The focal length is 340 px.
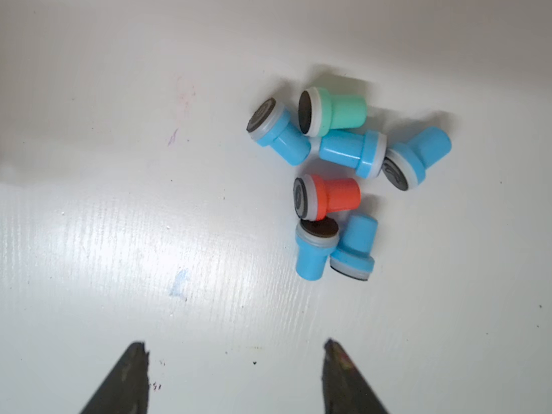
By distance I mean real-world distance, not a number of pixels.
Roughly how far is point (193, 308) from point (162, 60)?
0.522ft

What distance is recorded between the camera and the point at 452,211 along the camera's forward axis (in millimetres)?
236

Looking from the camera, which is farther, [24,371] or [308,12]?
[24,371]

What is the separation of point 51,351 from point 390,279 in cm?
25.2

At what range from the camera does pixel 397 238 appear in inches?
9.41

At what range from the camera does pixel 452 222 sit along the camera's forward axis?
0.238 metres

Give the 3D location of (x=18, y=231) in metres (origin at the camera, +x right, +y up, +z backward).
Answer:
(-0.179, -0.016, -0.216)

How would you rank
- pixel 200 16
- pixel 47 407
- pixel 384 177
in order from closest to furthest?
pixel 200 16 → pixel 384 177 → pixel 47 407

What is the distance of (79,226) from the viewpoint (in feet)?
0.718

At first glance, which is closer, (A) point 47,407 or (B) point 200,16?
(B) point 200,16

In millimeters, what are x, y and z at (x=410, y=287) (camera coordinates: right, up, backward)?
(90, -50, -250)

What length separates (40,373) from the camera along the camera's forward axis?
0.250 m

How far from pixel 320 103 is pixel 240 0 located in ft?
0.243

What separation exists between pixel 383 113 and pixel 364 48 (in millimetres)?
39

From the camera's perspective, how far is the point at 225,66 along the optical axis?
197 mm

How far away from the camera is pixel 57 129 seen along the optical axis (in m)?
0.199

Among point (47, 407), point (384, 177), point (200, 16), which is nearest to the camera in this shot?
point (200, 16)

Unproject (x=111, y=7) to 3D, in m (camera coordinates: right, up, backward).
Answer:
(-0.097, 0.111, -0.181)

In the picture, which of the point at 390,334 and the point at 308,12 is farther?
the point at 390,334

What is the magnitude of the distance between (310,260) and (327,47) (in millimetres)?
121

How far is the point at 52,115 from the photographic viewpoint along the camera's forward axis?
19.6 centimetres

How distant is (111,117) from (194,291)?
0.124 metres

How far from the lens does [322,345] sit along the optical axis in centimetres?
26.0
